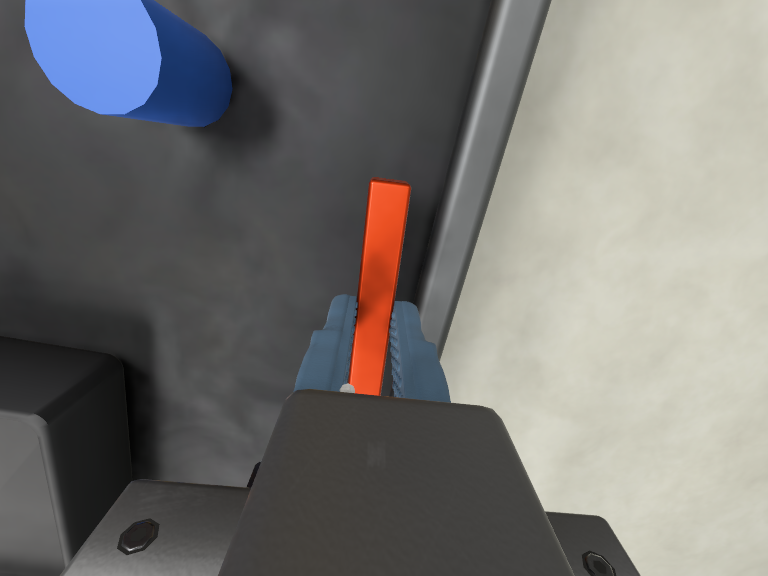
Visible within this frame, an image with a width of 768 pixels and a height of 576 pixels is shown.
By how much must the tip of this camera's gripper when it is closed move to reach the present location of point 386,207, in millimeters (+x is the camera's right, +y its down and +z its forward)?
(6, -47, -22)

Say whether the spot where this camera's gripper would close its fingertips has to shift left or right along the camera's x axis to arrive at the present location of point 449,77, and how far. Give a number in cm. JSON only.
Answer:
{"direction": "right", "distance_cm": 3.8}

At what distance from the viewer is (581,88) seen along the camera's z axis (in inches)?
36.26

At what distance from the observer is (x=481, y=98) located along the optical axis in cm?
16.6

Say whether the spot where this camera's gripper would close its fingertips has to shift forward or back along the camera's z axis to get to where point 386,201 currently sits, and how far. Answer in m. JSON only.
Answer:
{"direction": "back", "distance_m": 0.023}

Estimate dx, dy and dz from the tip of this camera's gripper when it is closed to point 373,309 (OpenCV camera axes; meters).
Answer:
(0.000, -0.002, -0.005)

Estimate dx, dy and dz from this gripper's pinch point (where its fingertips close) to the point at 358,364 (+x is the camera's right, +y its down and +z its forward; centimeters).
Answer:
(-0.8, 2.6, 0.6)

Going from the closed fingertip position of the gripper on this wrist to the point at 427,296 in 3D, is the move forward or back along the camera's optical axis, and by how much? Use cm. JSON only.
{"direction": "forward", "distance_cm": 3.5}

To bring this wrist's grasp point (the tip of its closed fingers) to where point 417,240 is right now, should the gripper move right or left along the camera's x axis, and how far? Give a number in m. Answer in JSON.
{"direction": "right", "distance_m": 0.025}

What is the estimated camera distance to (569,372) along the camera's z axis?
125.0 cm

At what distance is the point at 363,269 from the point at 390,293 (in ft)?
0.06

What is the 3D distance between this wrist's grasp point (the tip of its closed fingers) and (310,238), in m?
0.07

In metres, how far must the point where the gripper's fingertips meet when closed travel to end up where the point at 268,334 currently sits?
0.09

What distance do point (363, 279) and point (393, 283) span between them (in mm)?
14

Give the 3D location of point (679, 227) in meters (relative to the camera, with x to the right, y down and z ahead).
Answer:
(0.910, -0.186, 1.059)

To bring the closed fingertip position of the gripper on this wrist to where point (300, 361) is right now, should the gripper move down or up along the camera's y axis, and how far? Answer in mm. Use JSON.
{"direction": "down", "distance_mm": 37}

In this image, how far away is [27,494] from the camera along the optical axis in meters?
0.27

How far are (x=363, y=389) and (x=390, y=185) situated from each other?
0.340ft

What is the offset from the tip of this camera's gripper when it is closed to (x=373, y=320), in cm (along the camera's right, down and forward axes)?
(0.0, 0.3, -0.3)

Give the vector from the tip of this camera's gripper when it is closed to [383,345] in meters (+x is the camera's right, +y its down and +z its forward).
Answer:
(0.005, 0.016, 0.002)
